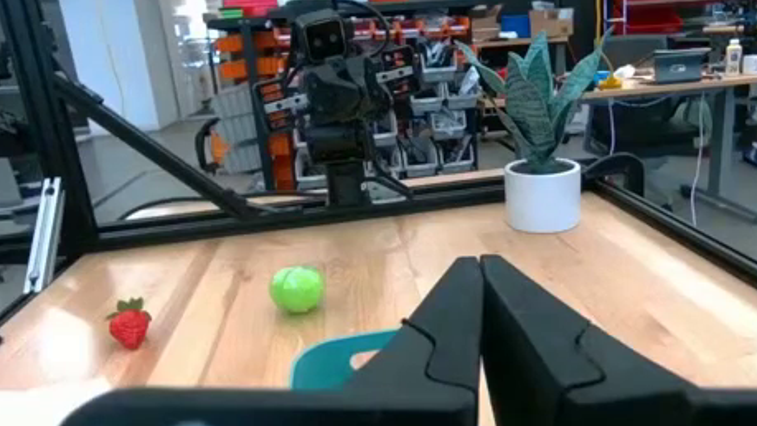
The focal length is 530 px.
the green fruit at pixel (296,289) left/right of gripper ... Left.
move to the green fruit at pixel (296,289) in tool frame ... 133 mm left; 211 mm down; 337 mm forward.
